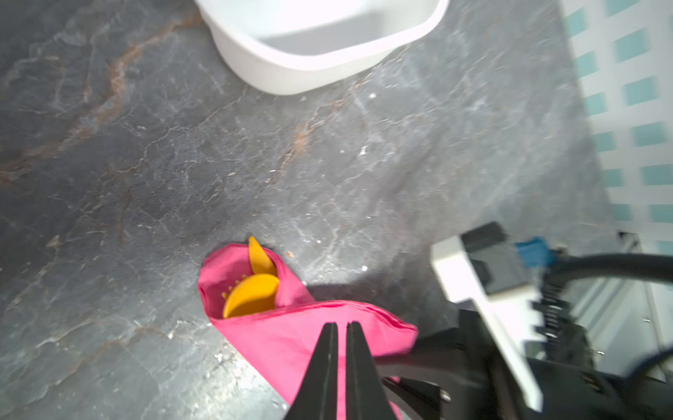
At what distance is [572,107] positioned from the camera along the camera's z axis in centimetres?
33.6

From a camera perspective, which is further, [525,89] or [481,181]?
[525,89]

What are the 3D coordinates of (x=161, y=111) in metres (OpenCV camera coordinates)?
(-0.114, -0.054, 0.150)

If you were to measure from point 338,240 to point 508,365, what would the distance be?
13.5 cm

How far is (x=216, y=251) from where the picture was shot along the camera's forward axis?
159 millimetres

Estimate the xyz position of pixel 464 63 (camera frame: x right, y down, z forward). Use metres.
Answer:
(0.134, -0.141, 0.254)

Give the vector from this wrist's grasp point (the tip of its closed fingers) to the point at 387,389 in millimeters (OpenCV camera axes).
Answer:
(37, 85, 89)

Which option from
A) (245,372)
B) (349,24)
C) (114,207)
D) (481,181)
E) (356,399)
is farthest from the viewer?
(481,181)

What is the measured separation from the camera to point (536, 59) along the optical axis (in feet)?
1.001

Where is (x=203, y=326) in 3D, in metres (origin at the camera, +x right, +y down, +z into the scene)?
(-0.091, 0.077, 0.156)

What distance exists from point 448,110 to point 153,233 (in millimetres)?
270

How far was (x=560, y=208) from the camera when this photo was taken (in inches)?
12.52

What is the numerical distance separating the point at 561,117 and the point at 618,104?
11.9 cm

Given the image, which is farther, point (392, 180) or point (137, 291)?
point (392, 180)

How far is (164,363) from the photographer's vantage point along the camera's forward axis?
0.148 m

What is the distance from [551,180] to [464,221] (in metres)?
0.166

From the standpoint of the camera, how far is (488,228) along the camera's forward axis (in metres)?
0.147

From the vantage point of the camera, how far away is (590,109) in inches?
14.91

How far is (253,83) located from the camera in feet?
0.522

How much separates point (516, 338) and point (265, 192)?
0.183 metres

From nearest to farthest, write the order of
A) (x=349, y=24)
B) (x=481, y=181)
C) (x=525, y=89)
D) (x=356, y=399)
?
1. (x=356, y=399)
2. (x=349, y=24)
3. (x=481, y=181)
4. (x=525, y=89)

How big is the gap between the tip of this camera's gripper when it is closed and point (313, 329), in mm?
79

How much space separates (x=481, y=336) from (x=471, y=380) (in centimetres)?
3.9

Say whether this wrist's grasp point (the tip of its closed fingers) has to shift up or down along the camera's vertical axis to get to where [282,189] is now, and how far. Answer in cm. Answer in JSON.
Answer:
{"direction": "up", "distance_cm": 6.1}

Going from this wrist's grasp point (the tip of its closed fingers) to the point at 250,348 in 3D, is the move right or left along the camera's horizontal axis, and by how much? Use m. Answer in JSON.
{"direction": "left", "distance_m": 0.057}

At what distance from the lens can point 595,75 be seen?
360mm
